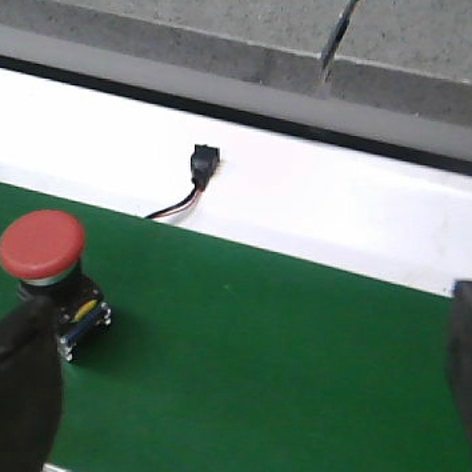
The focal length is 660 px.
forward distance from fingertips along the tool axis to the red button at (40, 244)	6in
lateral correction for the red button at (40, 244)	left
